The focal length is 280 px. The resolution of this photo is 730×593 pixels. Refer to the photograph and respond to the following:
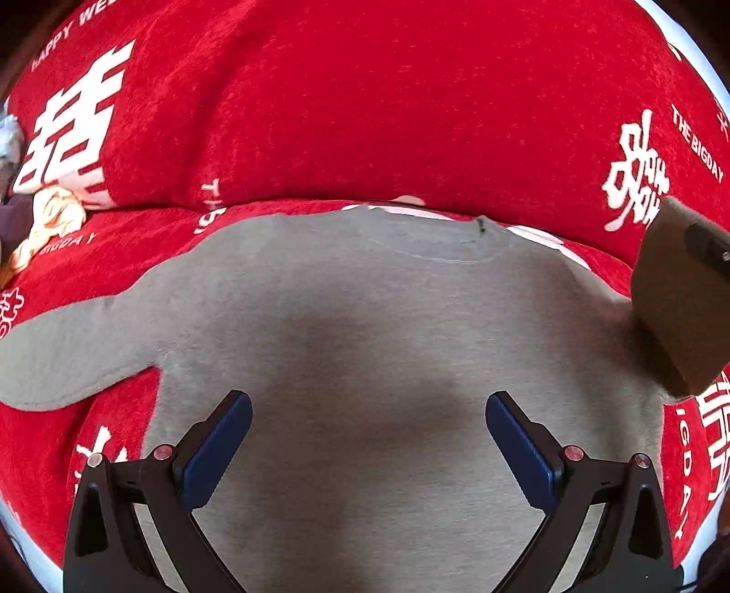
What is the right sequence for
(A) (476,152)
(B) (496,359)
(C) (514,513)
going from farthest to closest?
(A) (476,152) → (B) (496,359) → (C) (514,513)

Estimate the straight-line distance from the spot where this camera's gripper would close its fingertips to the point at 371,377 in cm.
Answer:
3.9

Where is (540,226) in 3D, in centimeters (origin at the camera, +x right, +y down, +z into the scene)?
(23.2, -11.3, 31.3)

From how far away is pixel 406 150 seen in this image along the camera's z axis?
0.821ft

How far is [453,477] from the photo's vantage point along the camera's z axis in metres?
0.131

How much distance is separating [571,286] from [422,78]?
25.8cm

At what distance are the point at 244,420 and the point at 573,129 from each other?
1.273 ft

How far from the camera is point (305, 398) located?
0.156 meters

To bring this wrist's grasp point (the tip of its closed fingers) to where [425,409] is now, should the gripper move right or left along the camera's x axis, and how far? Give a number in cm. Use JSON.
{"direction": "right", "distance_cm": 3.5}

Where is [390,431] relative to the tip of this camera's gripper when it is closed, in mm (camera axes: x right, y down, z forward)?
(13, 33, 17)

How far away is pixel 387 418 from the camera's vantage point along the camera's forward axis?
0.501 feet

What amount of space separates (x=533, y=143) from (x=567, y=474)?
307mm

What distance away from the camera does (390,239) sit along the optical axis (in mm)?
264

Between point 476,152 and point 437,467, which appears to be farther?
point 476,152

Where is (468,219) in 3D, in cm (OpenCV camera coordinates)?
(12.4, -11.3, 31.8)

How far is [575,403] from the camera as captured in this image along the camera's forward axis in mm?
161

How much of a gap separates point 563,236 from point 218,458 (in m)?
0.449

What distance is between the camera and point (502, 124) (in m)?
0.215

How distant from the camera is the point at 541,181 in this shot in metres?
0.256

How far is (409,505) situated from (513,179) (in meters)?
0.319

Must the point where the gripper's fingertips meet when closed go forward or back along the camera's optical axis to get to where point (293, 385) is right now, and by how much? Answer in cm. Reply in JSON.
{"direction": "forward", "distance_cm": 3.0}

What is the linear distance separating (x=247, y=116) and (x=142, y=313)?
8.66 inches

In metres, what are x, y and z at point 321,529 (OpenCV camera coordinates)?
(-0.023, 0.111, 0.110)

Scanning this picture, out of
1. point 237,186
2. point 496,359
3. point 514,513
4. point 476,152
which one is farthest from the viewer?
point 237,186

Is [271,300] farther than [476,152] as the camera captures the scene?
No

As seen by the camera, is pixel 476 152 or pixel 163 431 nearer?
pixel 163 431

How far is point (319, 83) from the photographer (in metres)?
0.201
